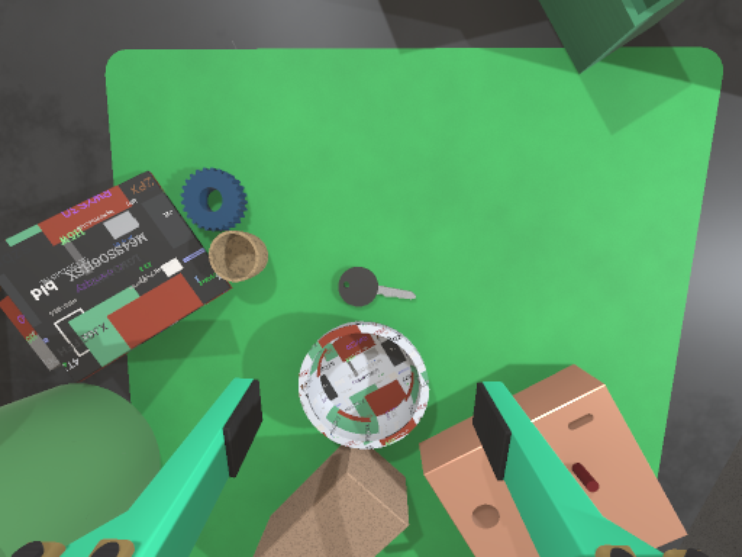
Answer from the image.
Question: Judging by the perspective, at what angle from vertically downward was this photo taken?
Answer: 8°

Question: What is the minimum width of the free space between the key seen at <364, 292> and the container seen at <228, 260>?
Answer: 0.048 m

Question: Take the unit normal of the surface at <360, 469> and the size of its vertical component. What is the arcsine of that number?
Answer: 0°

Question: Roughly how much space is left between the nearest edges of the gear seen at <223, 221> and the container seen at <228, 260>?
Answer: 0.004 m

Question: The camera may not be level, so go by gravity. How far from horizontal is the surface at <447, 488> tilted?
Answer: 0°

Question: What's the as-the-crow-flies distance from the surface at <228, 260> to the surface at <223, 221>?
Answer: 0.025 m

